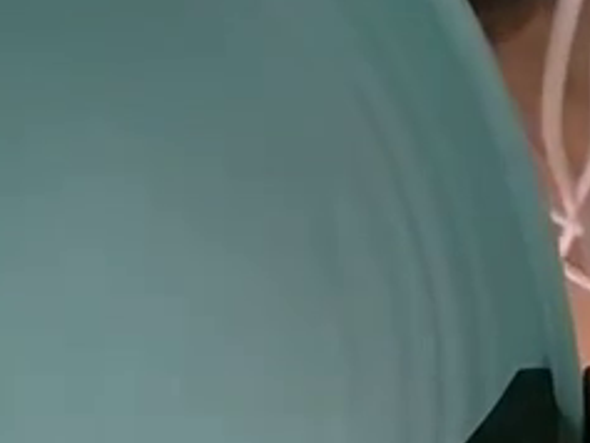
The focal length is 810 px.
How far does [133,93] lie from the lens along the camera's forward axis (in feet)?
0.541

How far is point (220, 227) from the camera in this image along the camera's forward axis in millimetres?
160

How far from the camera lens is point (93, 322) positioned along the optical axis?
184 mm

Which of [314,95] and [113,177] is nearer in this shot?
[314,95]

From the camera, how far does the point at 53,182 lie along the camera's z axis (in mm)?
182

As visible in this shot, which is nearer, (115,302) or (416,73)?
(416,73)

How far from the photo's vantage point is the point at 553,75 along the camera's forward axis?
33.3 centimetres

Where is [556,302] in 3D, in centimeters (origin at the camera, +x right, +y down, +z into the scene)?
(3.2, 1.0, 9.5)

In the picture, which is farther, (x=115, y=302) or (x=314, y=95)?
(x=115, y=302)

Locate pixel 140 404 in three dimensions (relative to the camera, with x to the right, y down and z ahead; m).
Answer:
(-0.032, 0.039, 0.180)

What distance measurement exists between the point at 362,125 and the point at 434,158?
16mm

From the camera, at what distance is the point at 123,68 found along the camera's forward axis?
16.5 cm

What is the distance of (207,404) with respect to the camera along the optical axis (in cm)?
16.9

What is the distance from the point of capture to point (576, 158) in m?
0.328

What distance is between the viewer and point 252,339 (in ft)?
0.526

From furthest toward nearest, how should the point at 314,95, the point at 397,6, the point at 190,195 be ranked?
1. the point at 190,195
2. the point at 314,95
3. the point at 397,6

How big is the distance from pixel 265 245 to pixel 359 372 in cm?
3.0

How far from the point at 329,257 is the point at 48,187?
0.069 metres

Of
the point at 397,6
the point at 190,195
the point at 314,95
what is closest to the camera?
the point at 397,6

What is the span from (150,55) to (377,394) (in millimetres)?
75

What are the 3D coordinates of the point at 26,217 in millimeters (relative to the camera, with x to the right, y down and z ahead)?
(-56, 0, 188)

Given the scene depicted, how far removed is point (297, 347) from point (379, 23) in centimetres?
6.3
